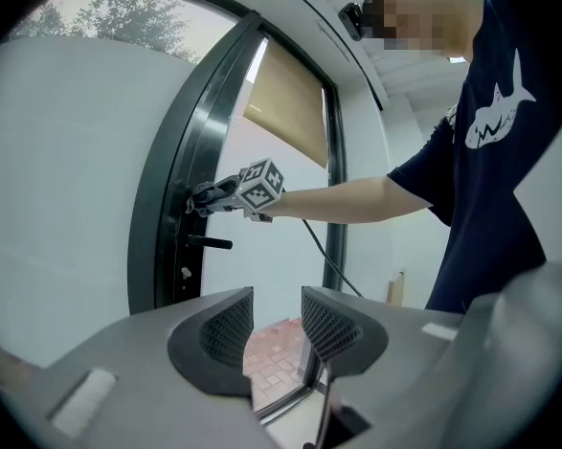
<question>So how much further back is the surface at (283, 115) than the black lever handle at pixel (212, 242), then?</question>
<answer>11 inches.</answer>
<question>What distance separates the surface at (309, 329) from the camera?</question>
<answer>4 inches.</answer>
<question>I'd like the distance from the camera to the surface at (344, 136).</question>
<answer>39 inches.</answer>
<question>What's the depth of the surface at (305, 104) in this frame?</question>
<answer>29 inches.</answer>
